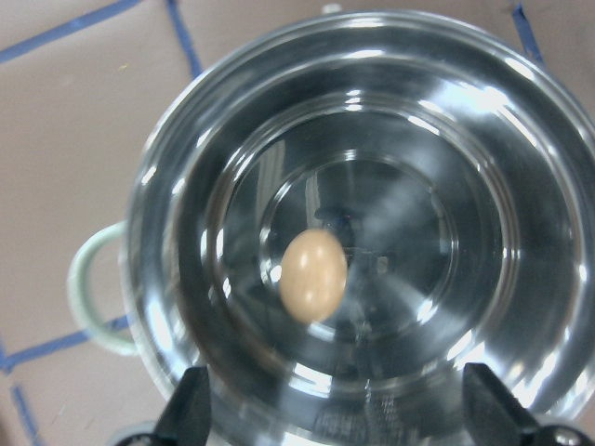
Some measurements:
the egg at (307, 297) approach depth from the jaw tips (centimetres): 12.2
